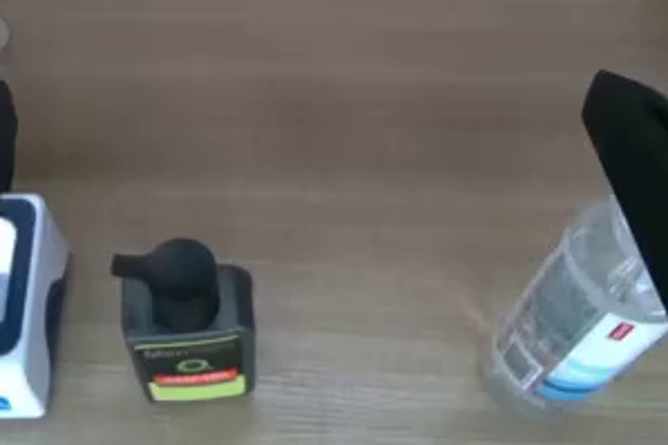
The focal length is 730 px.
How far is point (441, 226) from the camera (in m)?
0.503
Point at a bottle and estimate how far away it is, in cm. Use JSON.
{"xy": [188, 318], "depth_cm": 34.2}
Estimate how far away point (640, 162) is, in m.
0.104
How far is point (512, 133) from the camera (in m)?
0.552
